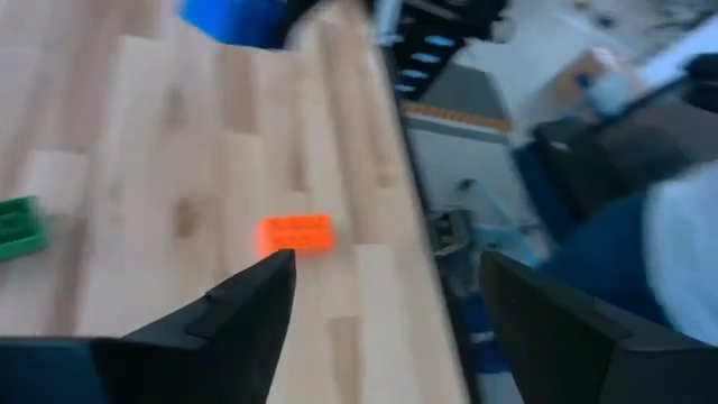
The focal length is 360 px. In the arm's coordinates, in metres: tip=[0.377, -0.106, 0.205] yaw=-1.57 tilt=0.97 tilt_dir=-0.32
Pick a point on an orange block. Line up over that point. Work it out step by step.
Orange block: pixel (303, 233)
Going straight down, the gripper lands at: (253, 365)
Offset right in the image: about 0.023 m
Offset up in the image: about 0.110 m
Image right, in the arm's axes = (cos(yaw), sin(yaw)) = (cos(-1.57), sin(-1.57)) = (0.001, -1.000)
Image up, in the arm's axes = (-sin(yaw), cos(yaw)) = (1.000, 0.001)
Move = offset right * image right + offset up * image up = 0.023 * (0.001, -1.000) + 0.110 * (1.000, 0.001) = (0.110, -0.023) m
Target = tip + move = (0.377, -0.106) + (0.110, -0.023) = (0.487, -0.129) m
Distance to move = sqrt(0.110^2 + (-0.023)^2) = 0.112 m
Lined up to begin with (within 0.02 m)? 0.112 >= 0.02, so no
